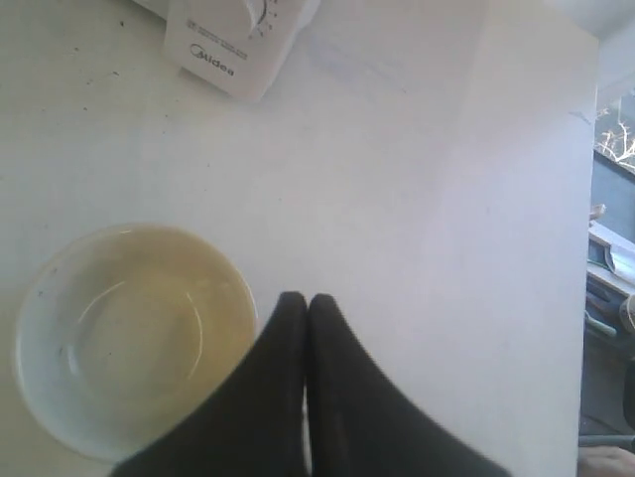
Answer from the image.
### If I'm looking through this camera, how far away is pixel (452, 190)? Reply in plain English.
46.1 cm or so.

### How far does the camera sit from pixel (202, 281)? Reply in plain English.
That's 33.3 cm.

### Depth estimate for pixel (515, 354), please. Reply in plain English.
The camera is 40.4 cm from pixel (515, 354).

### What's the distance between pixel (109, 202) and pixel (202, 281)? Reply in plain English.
Estimated: 9.0 cm.

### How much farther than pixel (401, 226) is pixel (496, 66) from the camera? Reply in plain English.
It's 14.0 cm deeper.

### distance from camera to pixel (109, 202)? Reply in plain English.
Roughly 35.0 cm.

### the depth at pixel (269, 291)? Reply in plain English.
36.1 cm from the camera.

